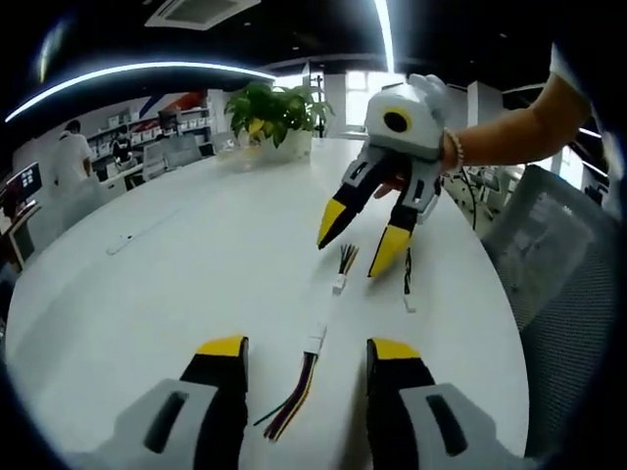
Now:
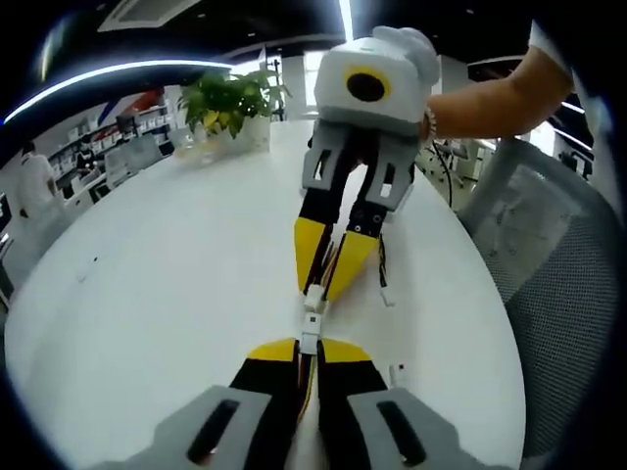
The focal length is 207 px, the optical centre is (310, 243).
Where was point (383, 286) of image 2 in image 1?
[407, 293]
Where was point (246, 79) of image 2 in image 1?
[292, 93]
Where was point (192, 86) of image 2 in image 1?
[237, 93]
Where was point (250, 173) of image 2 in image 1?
[290, 182]
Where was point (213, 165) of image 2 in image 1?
[253, 171]
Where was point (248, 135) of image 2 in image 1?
[290, 146]
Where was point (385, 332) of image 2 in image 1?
[404, 334]
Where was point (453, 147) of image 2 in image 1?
[485, 178]
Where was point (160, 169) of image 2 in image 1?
[200, 167]
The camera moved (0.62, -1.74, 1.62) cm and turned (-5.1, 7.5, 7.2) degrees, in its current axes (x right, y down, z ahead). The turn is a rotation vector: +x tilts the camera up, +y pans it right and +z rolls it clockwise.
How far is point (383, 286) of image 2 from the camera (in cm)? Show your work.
In image 1: (407, 293)
Lens distortion: too large to triangulate
Depth by eye ~ 17.5 cm
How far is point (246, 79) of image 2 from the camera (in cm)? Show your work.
In image 1: (292, 93)
Lens distortion: too large to triangulate
Depth by eye ~ 47.0 cm
